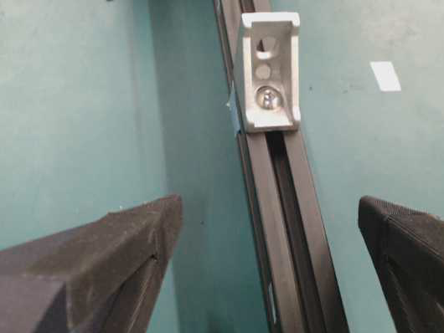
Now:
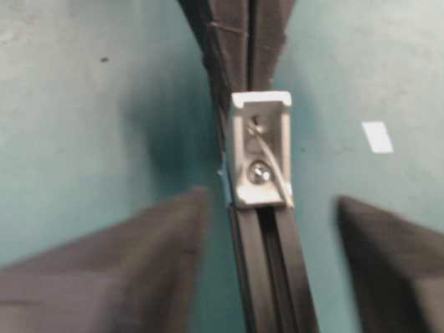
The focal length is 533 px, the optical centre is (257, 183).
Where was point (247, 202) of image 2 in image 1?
[256, 126]
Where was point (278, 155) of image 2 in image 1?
[287, 79]
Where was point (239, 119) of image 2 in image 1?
[248, 40]
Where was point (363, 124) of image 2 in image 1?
[371, 63]
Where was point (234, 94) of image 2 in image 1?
[242, 15]
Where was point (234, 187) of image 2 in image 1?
[244, 112]
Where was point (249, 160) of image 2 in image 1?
[258, 84]
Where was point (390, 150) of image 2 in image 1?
[397, 88]
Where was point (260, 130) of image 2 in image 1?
[269, 54]
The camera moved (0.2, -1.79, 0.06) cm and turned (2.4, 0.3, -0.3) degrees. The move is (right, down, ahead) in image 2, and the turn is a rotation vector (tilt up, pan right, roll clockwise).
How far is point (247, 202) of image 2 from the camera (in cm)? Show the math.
Match in image 1: (256, 126)
Lens distortion: small
Corrected for the turn = (256, 126) rotated by (-2.4, -0.3, 0.3) degrees = (253, 148)
Parallax in y = 148 - 202 = -54 px
Pixels from centre = 148 - 183 = -35 px
Depth = (focal length * move down - pixels from centre * move ahead) / parallax = (533 * (-1.79) - (-35) * 0.06) / (-54) = (-954.07 - (-2.1)) / (-54) = -951.97 / (-54) = 17.6 cm
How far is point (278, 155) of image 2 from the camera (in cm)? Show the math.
Match in image 1: (287, 79)
Lens distortion: small
Corrected for the turn = (287, 79) rotated by (-2.4, -0.3, 0.3) degrees = (284, 102)
Parallax in y = 102 - 155 = -53 px
Pixels from centre = 102 - 183 = -81 px
Depth = (focal length * move down - pixels from centre * move ahead) / parallax = (533 * (-1.79) - (-81) * 0.06) / (-53) = (-954.07 - (-4.86)) / (-53) = -949.21 / (-53) = 17.9 cm
